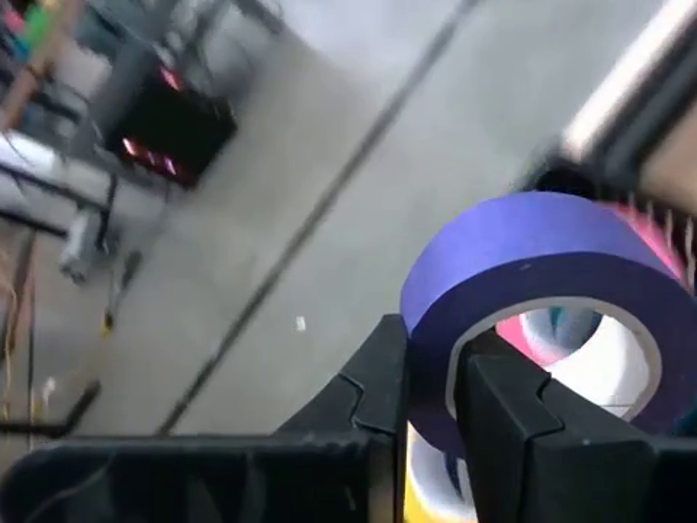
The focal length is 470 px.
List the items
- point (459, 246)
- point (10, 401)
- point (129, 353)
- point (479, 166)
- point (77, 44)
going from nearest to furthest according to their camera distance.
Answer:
point (459, 246) < point (479, 166) < point (129, 353) < point (77, 44) < point (10, 401)

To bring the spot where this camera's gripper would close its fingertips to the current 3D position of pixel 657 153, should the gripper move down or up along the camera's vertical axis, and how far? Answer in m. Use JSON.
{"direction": "up", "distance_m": 0.067}

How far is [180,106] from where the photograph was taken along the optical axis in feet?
8.234

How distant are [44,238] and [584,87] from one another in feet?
15.428

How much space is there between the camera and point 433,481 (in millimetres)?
160

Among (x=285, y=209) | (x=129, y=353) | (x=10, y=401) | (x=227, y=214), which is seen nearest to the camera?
(x=285, y=209)

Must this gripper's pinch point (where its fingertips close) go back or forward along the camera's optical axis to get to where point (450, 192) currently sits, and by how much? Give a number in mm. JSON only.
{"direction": "forward", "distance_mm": 1293}

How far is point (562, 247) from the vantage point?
0.080m

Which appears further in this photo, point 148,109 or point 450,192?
point 148,109

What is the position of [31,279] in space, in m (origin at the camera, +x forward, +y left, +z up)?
(4.450, 2.849, -0.164)

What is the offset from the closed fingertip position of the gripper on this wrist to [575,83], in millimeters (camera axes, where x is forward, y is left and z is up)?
(1116, -596, 502)

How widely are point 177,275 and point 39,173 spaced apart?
56.09 inches

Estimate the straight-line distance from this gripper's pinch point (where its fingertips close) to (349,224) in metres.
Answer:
1.577

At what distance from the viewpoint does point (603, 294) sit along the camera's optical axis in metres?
0.083

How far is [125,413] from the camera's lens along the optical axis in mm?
2386

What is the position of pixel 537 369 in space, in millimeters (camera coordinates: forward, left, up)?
(75, -31, -18)

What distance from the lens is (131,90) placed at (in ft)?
7.887

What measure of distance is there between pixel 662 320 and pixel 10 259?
604.8cm

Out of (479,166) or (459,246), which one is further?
(479,166)

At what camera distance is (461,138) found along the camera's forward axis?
144.6 cm

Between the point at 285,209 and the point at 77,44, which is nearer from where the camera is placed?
the point at 285,209

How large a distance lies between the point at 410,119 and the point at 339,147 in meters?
0.352

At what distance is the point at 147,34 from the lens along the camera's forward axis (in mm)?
2535

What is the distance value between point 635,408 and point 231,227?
2269 millimetres

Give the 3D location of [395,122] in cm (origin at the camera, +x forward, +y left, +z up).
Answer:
(168.6, -17.2, 49.8)

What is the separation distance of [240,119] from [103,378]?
1.611 m

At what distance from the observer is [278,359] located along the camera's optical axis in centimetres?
170.2
